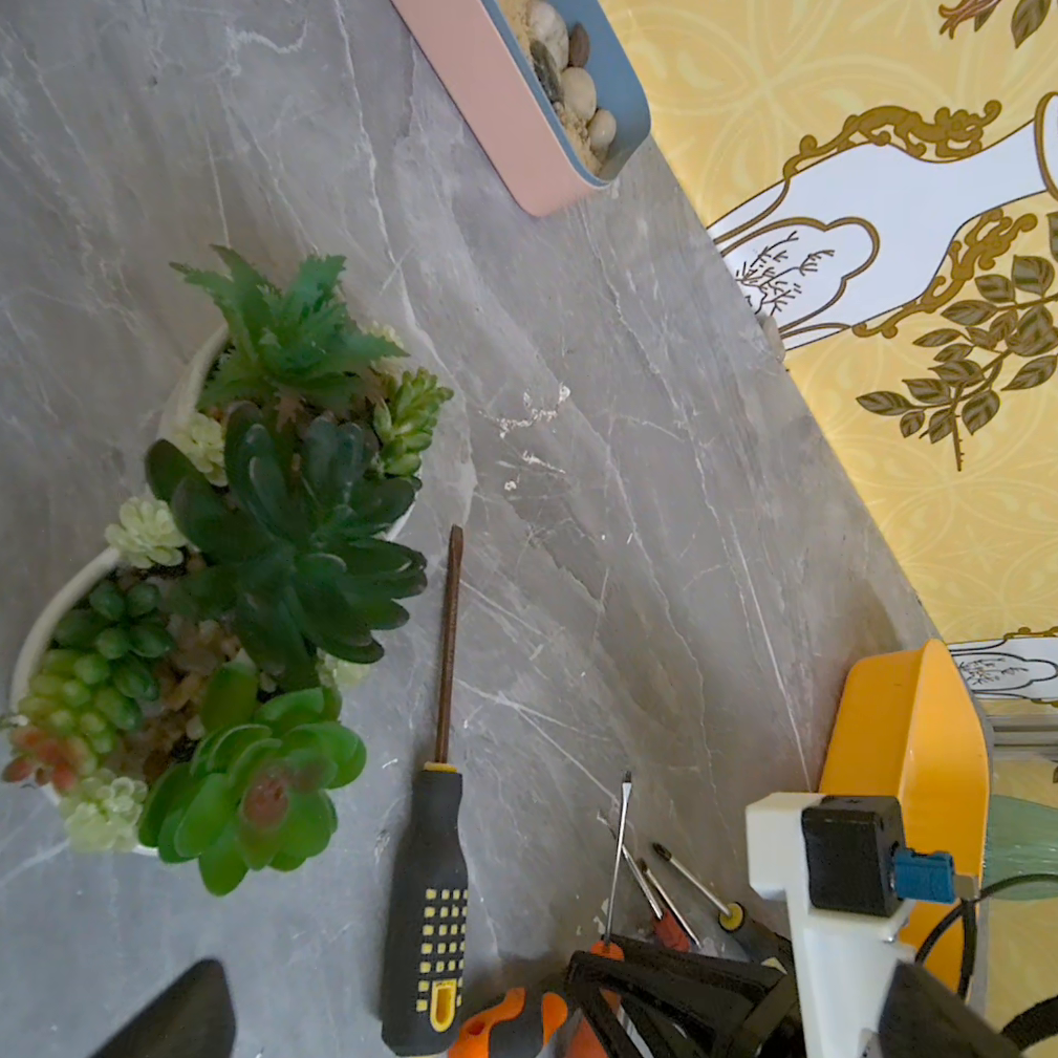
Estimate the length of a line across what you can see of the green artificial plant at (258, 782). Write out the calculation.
Real size ~ 5.4 cm
Edge pixels: (204, 883), (309, 688)
Size in the image = sqrt((309 - 204)**2 + (883 - 688)**2) = 221 px
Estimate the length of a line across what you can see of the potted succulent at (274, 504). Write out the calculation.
Real size ~ 15.7 cm
Edge pixels: (135, 850), (351, 316)
Size in the image = sqrt((351 - 135)**2 + (850 - 316)**2) = 576 px
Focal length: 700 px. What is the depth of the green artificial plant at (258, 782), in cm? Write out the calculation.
Distance from the camera = focal length * real size / size in the image = 700 * 5.4 / 221 = 17.1 cm
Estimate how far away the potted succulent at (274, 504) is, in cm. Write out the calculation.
Distance from the camera = focal length * real size / size in the image = 700 * 15.7 / 576 = 19.1 cm
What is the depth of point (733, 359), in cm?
52.1
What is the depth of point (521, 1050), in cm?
27.4
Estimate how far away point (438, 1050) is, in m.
0.247
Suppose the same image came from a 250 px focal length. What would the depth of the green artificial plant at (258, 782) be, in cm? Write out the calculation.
Distance from the camera = focal length * real size / size in the image = 250 * 5.4 / 221 = 6.1 cm
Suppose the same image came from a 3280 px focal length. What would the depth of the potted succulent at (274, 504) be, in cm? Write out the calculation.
Distance from the camera = focal length * real size / size in the image = 3280 * 15.7 / 576 = 89.4 cm
